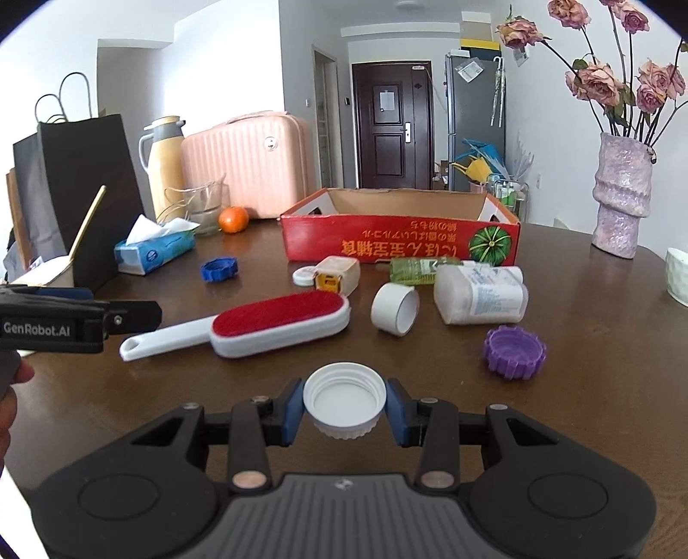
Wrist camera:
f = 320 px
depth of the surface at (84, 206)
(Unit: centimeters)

Around 39.9 cm.

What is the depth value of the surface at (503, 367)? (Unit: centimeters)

Roughly 22.6 cm.

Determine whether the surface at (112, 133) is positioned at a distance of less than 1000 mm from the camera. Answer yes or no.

yes

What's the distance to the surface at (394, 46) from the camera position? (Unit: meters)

3.390 m or so.

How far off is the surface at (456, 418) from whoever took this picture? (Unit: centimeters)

The surface at (456, 418) sits about 8.3 cm away.

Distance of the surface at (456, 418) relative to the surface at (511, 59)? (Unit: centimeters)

About 296.8 cm.

